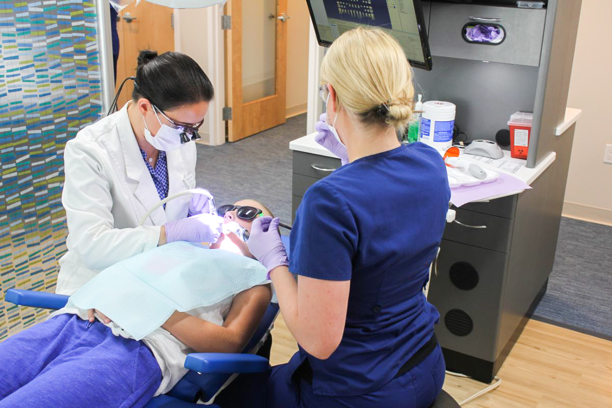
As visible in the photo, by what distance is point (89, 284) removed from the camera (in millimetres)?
1515

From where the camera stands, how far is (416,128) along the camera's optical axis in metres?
2.42

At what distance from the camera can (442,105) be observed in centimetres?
233

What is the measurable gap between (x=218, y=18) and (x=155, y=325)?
11.8 feet

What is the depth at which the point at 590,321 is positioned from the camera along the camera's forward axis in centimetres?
269

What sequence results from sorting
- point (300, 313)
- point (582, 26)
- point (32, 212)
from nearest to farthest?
1. point (300, 313)
2. point (32, 212)
3. point (582, 26)

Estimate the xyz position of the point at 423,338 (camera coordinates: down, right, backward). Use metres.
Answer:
(0.28, 0.24, -1.30)

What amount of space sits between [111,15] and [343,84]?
8.00 feet

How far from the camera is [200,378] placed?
145 cm

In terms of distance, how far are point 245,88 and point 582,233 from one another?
9.38 ft

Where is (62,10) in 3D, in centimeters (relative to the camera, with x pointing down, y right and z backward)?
(-65, -82, -210)

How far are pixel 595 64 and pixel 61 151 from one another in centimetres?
281

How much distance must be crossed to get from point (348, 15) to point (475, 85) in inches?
23.9

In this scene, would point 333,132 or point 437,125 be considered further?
point 437,125

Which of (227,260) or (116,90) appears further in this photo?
(116,90)

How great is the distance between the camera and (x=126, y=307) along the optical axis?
1.46 meters

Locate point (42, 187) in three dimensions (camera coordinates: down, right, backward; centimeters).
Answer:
(-6, -93, -221)

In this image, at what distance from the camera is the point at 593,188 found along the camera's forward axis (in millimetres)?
3627

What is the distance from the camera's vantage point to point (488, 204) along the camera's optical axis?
208 cm

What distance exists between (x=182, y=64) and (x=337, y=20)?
2.79 ft

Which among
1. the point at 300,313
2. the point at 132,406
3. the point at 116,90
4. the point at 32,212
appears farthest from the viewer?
the point at 116,90

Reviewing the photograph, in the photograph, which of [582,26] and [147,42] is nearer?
[582,26]

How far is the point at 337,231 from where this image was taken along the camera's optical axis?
1.06 m
